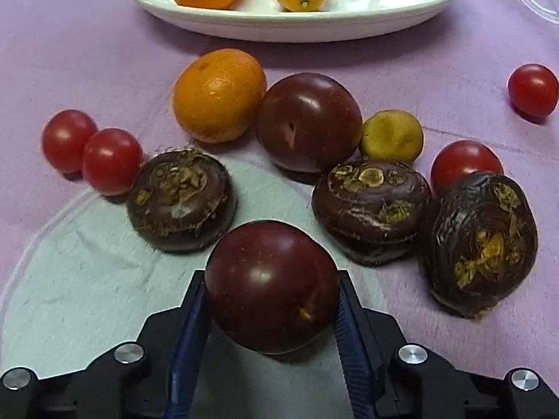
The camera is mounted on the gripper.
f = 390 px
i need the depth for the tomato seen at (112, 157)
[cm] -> 14.4
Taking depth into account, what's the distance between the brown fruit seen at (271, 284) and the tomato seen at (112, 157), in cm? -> 8.6
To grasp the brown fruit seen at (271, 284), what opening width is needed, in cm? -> 3.9
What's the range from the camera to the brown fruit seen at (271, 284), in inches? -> 3.8
